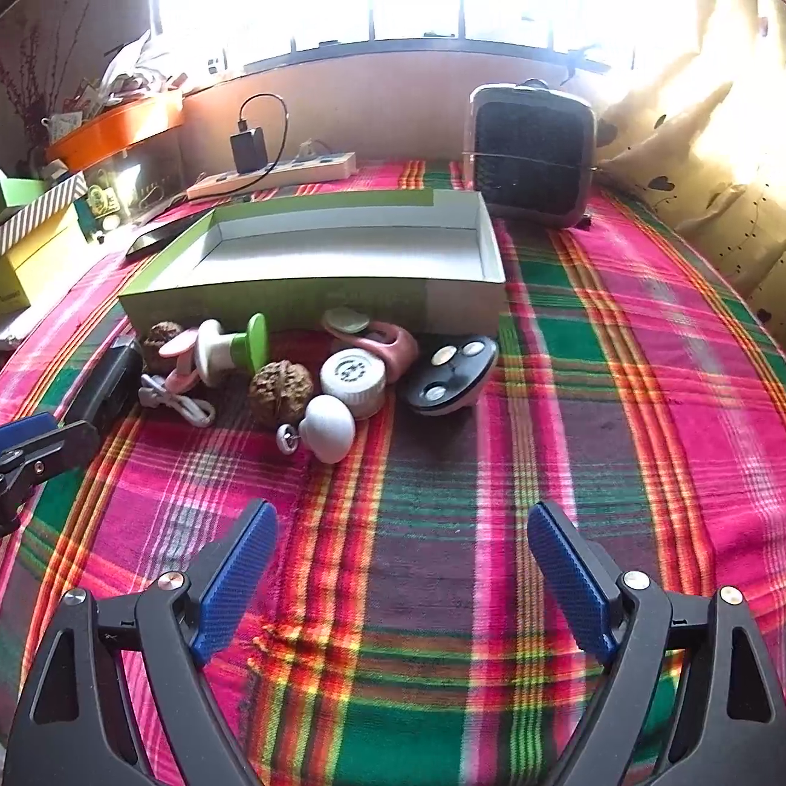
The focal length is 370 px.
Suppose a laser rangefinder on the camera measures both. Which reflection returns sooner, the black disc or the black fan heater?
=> The black disc
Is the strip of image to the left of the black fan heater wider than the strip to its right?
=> Yes
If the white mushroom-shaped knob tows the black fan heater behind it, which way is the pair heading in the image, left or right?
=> Left
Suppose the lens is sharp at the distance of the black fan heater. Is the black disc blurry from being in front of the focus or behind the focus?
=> In front of the focus
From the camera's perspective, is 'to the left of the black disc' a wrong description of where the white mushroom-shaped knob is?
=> No
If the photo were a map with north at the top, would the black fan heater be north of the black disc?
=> Yes
